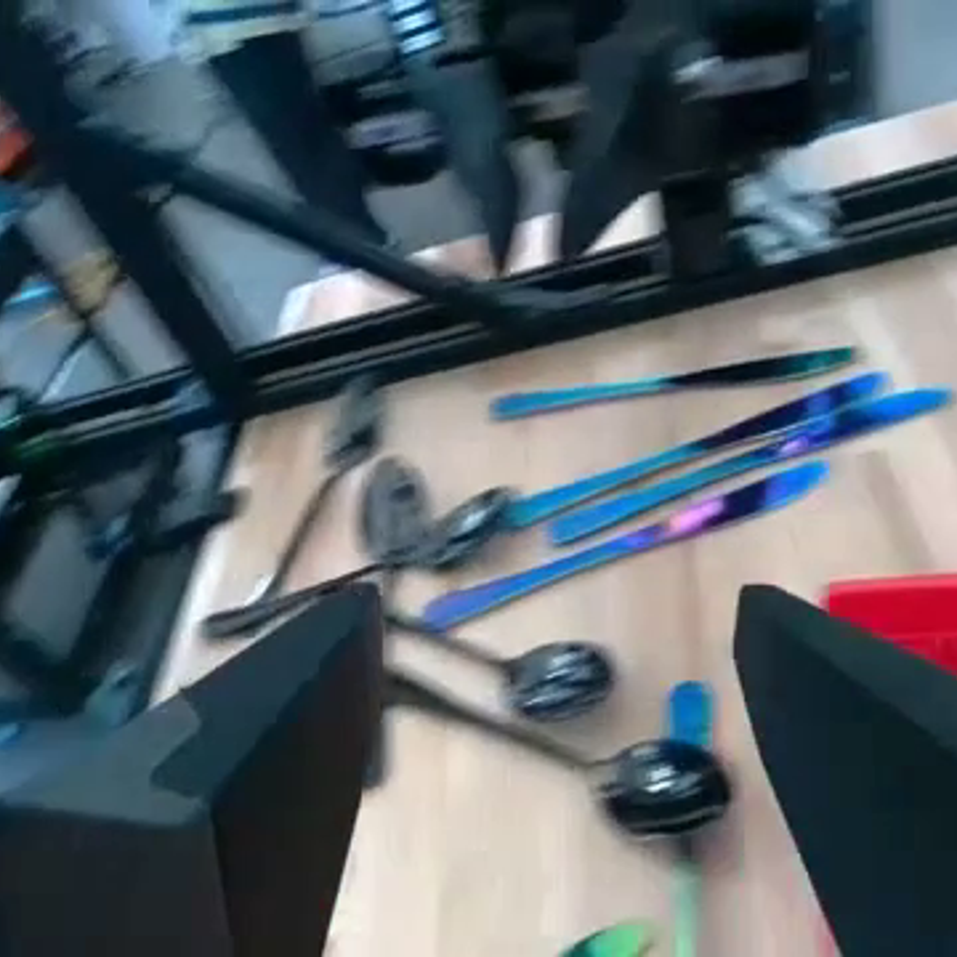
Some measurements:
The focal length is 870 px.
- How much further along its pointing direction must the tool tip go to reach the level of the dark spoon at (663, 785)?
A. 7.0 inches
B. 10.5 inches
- A. 7.0 inches
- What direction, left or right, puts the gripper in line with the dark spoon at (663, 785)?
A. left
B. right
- B. right
